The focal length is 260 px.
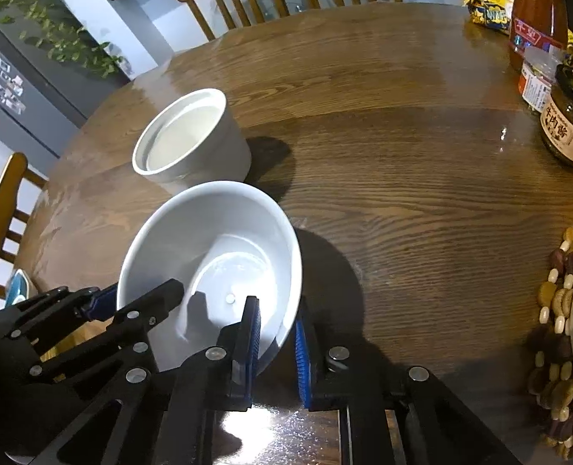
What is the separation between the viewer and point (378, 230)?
149 mm

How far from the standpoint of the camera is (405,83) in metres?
0.19

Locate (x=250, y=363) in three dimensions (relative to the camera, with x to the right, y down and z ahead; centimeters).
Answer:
(-1.2, 4.3, 7.8)

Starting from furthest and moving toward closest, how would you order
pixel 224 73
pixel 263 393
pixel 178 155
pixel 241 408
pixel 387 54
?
pixel 224 73 > pixel 387 54 > pixel 178 155 > pixel 263 393 > pixel 241 408

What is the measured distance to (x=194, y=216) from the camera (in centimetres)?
15.5

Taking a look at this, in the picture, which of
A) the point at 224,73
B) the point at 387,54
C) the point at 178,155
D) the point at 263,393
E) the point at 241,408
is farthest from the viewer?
the point at 224,73

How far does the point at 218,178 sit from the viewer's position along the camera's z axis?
0.546 feet

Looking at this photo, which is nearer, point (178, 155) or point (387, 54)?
point (178, 155)

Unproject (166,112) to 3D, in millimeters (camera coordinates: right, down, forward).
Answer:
(-96, -97, 179)

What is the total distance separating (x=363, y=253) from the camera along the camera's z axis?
5.76 inches

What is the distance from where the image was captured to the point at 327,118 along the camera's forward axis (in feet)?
0.66

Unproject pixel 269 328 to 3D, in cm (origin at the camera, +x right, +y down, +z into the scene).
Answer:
(-0.9, 5.2, 13.5)

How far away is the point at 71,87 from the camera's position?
77.6cm

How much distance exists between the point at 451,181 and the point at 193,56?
47.1 cm

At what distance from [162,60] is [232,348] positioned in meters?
1.48

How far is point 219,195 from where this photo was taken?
0.478 ft

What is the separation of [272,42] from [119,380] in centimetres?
40.6

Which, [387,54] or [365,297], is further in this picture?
[387,54]

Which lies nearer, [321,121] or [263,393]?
[263,393]

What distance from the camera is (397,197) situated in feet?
0.50

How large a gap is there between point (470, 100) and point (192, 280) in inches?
10.54

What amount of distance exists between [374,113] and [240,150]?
111 millimetres

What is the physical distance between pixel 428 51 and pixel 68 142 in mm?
1500
